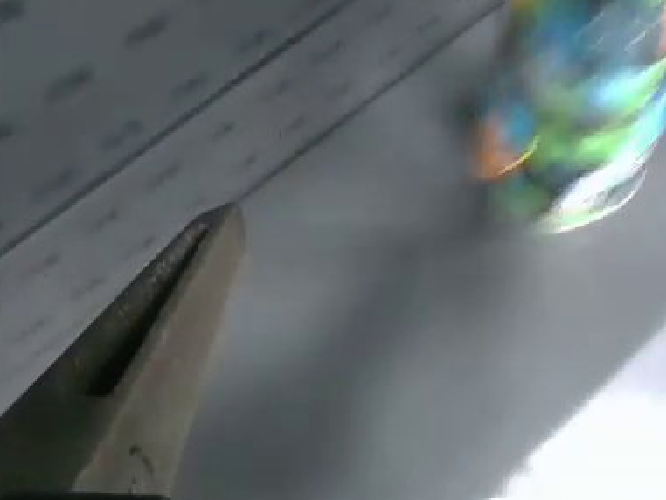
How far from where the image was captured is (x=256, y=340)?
0.723 ft

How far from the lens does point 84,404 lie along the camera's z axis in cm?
8.4

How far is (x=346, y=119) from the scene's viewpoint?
24.6cm

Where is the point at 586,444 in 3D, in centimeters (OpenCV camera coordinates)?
(8.6, 6.6, 18.5)

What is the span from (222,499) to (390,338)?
0.079 m

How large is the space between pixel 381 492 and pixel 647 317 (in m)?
0.113

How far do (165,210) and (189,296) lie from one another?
0.119 meters

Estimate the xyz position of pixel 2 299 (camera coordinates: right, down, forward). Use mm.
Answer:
(-102, 16, 198)

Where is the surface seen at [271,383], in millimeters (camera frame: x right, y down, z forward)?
(-21, 48, 213)

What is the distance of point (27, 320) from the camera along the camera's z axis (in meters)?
0.210

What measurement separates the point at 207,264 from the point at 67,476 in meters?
0.047

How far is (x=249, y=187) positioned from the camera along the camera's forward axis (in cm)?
23.8

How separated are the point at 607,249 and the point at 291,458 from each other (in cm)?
13.8

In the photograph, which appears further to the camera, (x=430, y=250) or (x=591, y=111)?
(x=430, y=250)

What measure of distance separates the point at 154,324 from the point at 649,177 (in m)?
0.198

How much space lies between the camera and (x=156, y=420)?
0.093 meters

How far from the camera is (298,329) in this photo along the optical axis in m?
0.219

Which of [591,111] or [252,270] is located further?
[252,270]

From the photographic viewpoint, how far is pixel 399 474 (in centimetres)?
19.4

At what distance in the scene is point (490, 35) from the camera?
25.3cm
